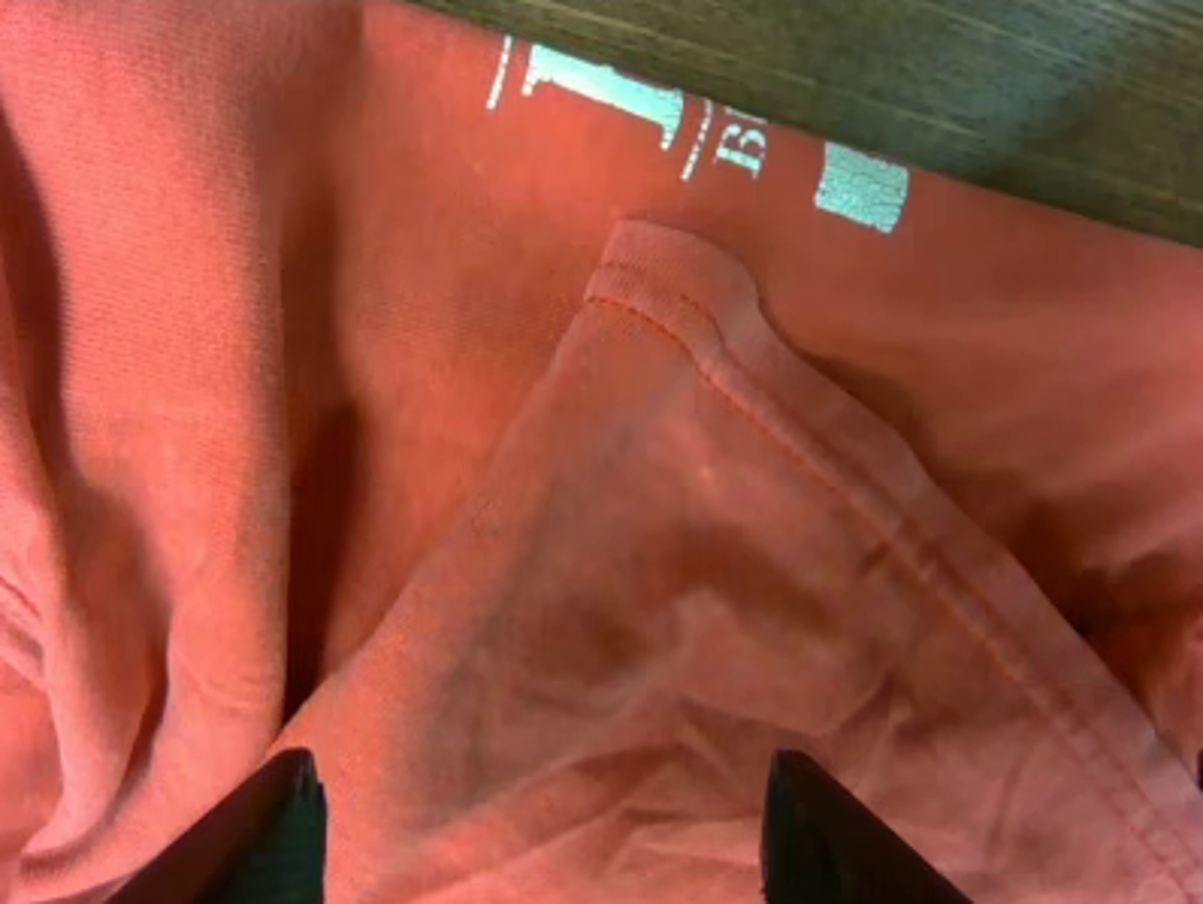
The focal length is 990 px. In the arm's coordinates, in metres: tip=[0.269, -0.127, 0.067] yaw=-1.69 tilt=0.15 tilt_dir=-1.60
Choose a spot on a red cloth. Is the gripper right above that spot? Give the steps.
Red cloth: pixel (445, 418)
Going straight down, the gripper lands at: (489, 522)
Offset right in the picture ≈ -0.005 m
Offset up in the picture ≈ 0.011 m
Picture right, in the arm's axes = (cos(yaw), sin(yaw)) = (cos(-1.69), sin(-1.69)) = (-0.119, -0.993)
Picture up, in the arm's axes = (-sin(yaw), cos(yaw)) = (0.993, -0.119)
Move = offset right · picture right + offset up · picture up = -0.005 · (-0.119, -0.993) + 0.011 · (0.993, -0.119) = (0.012, 0.004) m
Goal = tip + move = (0.269, -0.127) + (0.012, 0.004) = (0.281, -0.123) m
Distance to move = √(0.012² + 0.004²) = 0.013 m
Lined up (within 0.02 m)? 0.013 < 0.02, so yes
